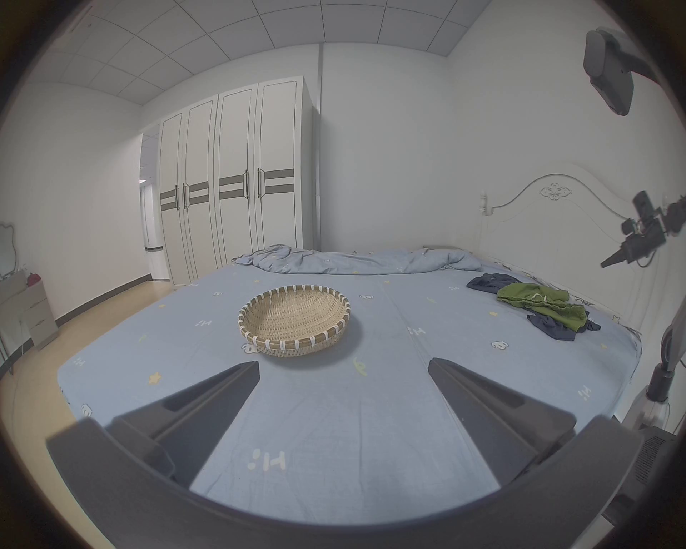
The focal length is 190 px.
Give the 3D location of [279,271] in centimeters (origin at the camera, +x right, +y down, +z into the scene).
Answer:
(-34.5, -1.2, 94.8)

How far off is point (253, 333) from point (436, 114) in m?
2.495

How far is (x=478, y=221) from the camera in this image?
1.427 meters

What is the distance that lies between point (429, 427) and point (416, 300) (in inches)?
18.68

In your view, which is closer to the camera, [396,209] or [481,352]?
[481,352]

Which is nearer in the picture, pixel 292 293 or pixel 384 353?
pixel 384 353

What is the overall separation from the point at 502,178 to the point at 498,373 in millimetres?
1492

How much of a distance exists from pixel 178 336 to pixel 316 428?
464 mm

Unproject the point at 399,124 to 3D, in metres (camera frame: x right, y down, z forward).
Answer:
(0.583, -1.565, 1.570)

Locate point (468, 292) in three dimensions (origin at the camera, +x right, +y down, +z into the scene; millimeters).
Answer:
(533, 79, 704)

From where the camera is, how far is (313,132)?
1595 millimetres

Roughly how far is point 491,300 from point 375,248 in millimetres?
1417

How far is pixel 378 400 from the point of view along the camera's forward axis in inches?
10.71

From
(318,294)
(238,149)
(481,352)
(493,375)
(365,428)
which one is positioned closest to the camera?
(365,428)

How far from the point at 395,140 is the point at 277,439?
2.258 meters

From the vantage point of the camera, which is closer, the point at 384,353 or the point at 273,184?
the point at 384,353

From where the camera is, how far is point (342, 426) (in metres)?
0.226

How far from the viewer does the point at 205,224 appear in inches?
55.28

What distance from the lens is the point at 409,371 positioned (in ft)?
1.084

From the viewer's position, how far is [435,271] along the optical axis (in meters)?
1.002

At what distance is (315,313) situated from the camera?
1.747 feet

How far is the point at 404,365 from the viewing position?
0.348m

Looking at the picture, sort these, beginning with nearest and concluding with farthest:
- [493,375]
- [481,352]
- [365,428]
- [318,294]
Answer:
[365,428]
[493,375]
[481,352]
[318,294]
